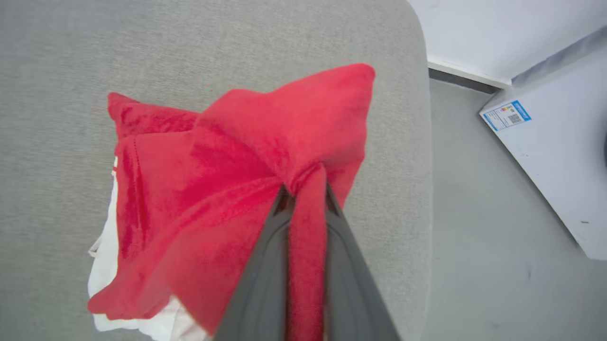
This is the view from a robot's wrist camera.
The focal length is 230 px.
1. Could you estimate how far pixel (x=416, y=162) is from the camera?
27.0 cm
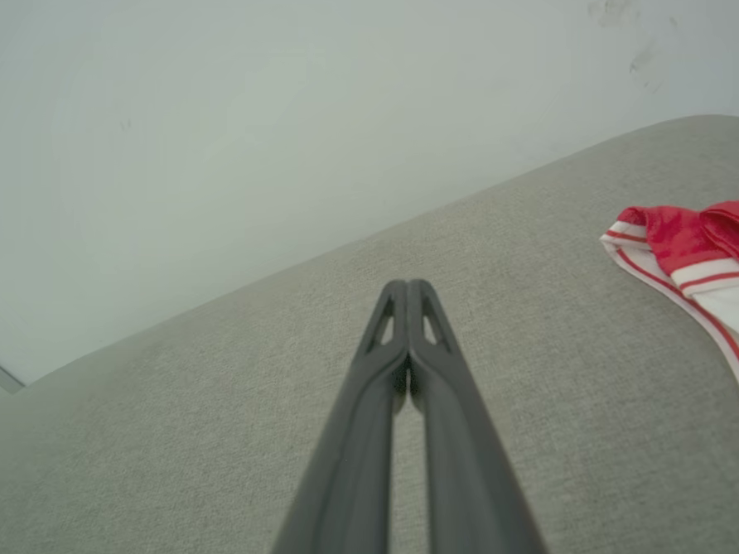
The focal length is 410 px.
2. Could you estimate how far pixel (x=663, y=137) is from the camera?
38.8 cm
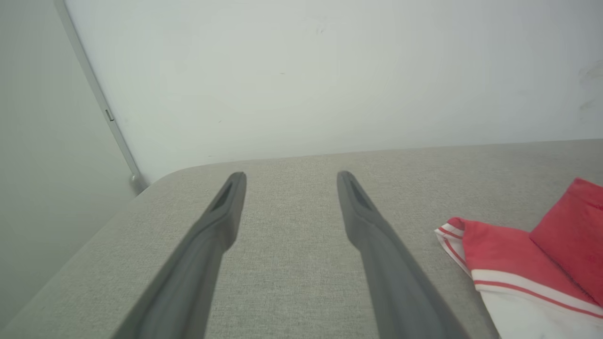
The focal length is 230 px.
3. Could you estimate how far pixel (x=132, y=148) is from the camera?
80.2 cm
